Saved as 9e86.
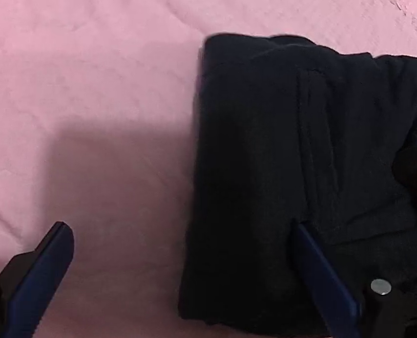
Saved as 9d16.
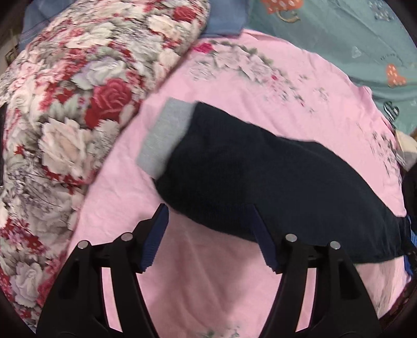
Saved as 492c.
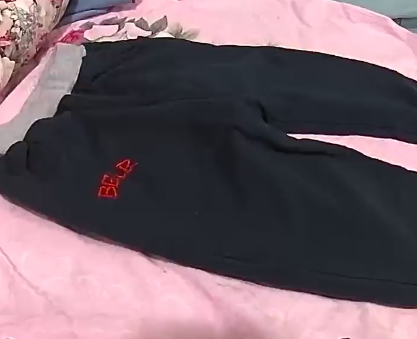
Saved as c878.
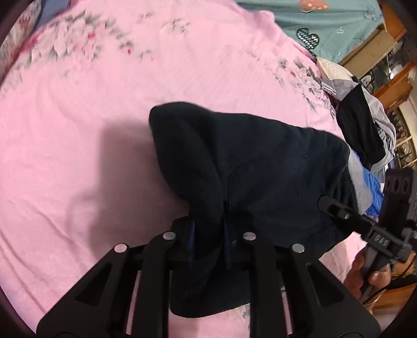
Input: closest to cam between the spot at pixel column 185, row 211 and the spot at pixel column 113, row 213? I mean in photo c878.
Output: The spot at pixel column 113, row 213 is closer to the camera.
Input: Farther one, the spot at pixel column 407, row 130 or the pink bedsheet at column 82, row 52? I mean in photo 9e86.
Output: The pink bedsheet at column 82, row 52, by depth.
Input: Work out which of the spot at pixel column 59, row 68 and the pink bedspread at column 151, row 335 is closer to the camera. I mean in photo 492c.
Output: The pink bedspread at column 151, row 335 is closer.
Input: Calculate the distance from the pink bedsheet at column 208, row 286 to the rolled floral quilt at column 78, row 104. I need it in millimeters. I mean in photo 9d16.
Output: It's about 247 mm.
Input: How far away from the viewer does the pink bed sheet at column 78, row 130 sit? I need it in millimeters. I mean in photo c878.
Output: Somewhere near 124 mm.
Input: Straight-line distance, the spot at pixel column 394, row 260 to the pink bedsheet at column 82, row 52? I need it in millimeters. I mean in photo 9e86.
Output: About 206 mm apart.
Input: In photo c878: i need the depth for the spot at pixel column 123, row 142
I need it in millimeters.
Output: Roughly 141 mm from the viewpoint.
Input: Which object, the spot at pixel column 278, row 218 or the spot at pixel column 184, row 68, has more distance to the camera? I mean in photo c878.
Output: The spot at pixel column 184, row 68 is further.
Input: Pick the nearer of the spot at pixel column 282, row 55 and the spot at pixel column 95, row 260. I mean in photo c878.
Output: Pretty sure it's the spot at pixel column 95, row 260.
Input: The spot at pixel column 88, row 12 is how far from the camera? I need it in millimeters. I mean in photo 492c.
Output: Looks like 531 mm.
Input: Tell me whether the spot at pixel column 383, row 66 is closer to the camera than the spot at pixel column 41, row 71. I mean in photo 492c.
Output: No
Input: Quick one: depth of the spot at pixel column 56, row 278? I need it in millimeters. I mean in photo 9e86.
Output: Around 94 mm.
